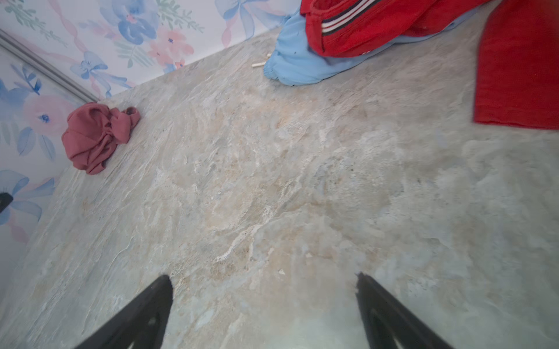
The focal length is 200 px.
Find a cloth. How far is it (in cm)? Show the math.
Pixel: (100, 127)
Edge pixels: (78, 168), (108, 108)
Size in the image = sqrt((108 - 78)^2 + (168 - 108)^2) = 67 px
True size: about 17.1 cm
Depth = focal length * true size / size in the image = 200 * 17.1 / 67 = 51.0 cm
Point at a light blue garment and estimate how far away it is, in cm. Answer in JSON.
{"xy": [293, 66], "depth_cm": 35.1}
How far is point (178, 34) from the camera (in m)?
0.549
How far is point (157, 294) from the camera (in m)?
0.087
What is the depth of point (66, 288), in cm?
41.0
